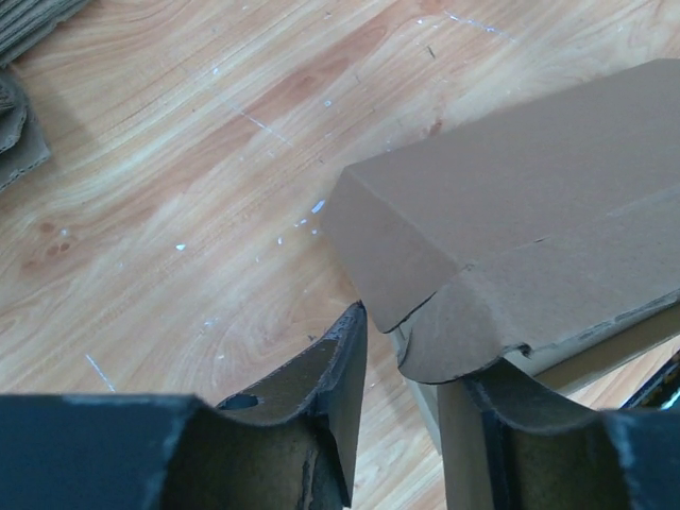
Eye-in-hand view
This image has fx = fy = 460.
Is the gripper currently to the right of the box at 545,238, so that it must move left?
no
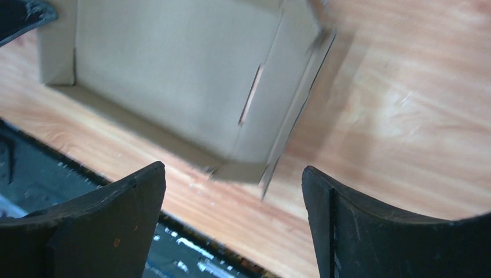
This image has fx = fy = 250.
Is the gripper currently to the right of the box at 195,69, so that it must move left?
yes
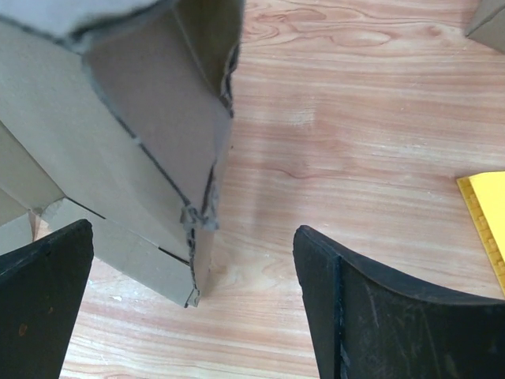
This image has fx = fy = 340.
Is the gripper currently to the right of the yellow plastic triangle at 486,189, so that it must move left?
no
